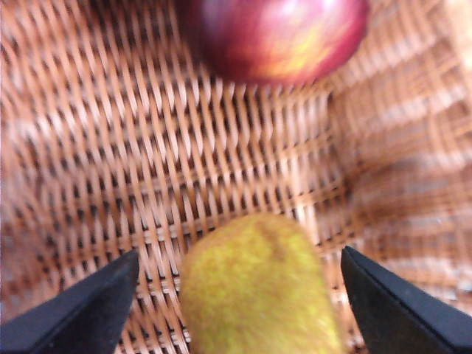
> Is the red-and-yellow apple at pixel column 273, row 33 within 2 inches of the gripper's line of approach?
nope
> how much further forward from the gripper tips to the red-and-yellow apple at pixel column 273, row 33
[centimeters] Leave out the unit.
0.6
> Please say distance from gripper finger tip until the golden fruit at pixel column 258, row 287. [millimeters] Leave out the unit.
25
